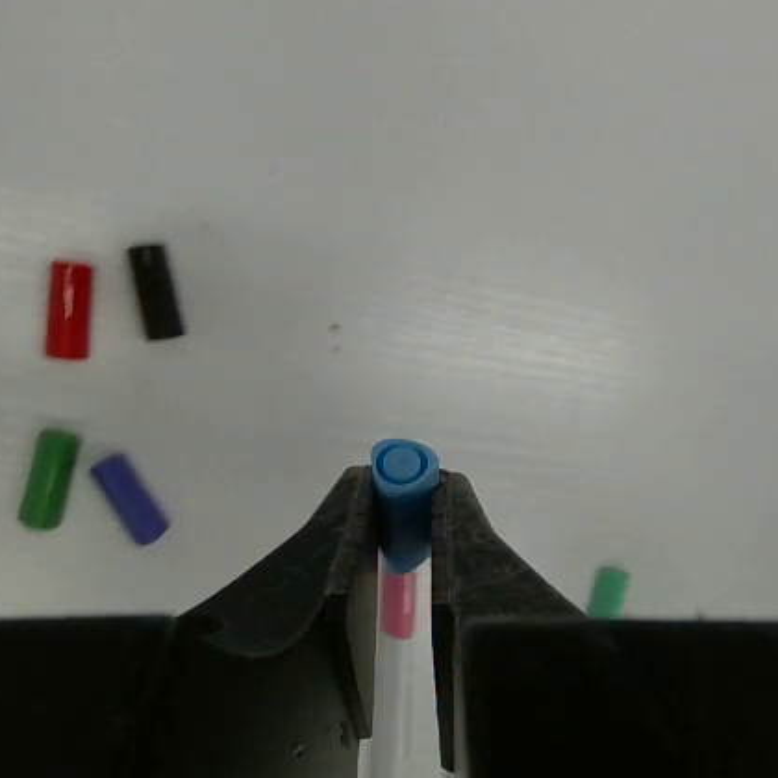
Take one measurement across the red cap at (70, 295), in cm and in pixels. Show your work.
Real size ≈ 2.9 cm
Opposite edges: (66, 357), (73, 261)
Size in the image = √((73 - 66)² + (357 - 261)²) = 96 px
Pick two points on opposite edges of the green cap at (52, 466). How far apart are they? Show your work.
Real size ≈ 3.1 cm
Opposite edges: (37, 528), (61, 431)
Size in the image = √((61 - 37)² + (528 - 431)²) = 100 px
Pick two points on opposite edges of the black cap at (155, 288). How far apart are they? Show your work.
Real size ≈ 2.9 cm
Opposite edges: (146, 245), (166, 337)
Size in the image = √((166 - 146)² + (337 - 245)²) = 94 px
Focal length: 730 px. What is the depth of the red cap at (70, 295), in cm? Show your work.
Distance = focal length × real size / size in the image = 730 × 2.9 / 96 = 22.1 cm
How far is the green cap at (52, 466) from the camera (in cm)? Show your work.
Distance = focal length × real size / size in the image = 730 × 3.1 / 100 = 22.6 cm
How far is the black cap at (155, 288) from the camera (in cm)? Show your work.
Distance = focal length × real size / size in the image = 730 × 2.9 / 94 = 22.5 cm
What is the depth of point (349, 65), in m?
0.244
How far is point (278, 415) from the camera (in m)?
0.253
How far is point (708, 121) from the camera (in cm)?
29.8
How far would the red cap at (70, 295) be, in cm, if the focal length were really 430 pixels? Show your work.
Distance = focal length × real size / size in the image = 430 × 2.9 / 96 = 13.0 cm
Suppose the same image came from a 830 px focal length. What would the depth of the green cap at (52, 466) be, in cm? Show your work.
Distance = focal length × real size / size in the image = 830 × 3.1 / 100 = 25.7 cm
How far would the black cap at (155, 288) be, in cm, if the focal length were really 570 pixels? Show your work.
Distance = focal length × real size / size in the image = 570 × 2.9 / 94 = 17.6 cm
